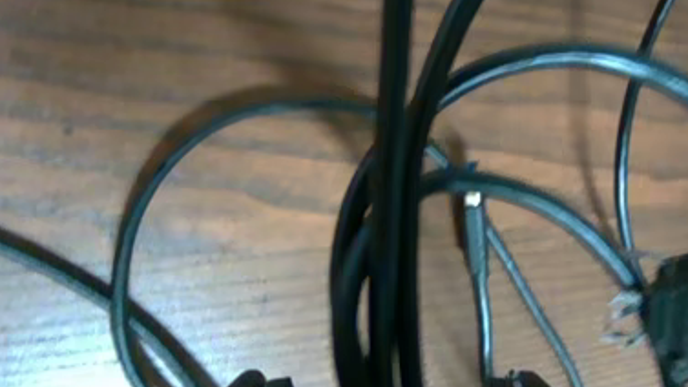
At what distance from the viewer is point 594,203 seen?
246 millimetres

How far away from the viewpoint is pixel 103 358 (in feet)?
0.602

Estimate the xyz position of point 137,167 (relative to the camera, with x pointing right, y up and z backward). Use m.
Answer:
(-0.061, 0.008, -0.182)

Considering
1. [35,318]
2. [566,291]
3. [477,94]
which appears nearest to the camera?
[35,318]

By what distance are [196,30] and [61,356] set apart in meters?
0.105

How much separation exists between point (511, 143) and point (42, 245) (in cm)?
16.4

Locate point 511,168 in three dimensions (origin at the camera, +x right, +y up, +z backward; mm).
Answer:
(66, 10, -230)

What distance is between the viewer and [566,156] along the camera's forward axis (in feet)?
0.783

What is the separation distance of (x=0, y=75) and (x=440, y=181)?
13.9 cm

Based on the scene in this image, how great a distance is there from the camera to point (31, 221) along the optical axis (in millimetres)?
174

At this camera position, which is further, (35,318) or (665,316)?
(35,318)

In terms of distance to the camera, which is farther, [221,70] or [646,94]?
[646,94]

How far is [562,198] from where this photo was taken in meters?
0.240

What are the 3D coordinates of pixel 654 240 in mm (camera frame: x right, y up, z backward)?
(143, -21, -261)

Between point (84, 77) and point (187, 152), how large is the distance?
0.114 ft

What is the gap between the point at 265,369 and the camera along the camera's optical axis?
202 millimetres

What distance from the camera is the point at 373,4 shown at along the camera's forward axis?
0.203 m

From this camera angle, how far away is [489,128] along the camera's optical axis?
22.4 cm

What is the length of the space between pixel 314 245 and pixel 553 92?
11.5cm

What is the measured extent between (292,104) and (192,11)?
4.1cm

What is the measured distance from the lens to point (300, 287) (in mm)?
203

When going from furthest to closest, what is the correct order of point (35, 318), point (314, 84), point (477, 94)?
1. point (477, 94)
2. point (314, 84)
3. point (35, 318)

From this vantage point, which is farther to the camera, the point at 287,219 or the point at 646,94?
the point at 646,94
